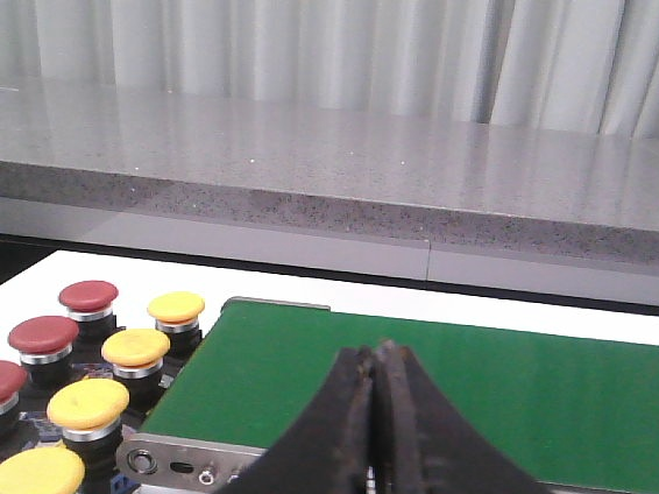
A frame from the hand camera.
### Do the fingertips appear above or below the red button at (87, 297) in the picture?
In the picture, the fingertips are below the red button at (87, 297).

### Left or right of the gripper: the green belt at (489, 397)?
right

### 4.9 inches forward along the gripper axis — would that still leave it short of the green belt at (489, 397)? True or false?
true

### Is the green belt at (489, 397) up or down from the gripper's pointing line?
In the end effector's frame, the vertical direction toward the green belt at (489, 397) is down.

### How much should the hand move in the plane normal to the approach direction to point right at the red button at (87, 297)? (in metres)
It's 0.193 metres to the left and 0.095 metres down.

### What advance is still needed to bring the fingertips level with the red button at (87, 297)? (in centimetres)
Still 27.0 centimetres.

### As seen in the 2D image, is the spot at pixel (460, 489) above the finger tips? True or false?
False.

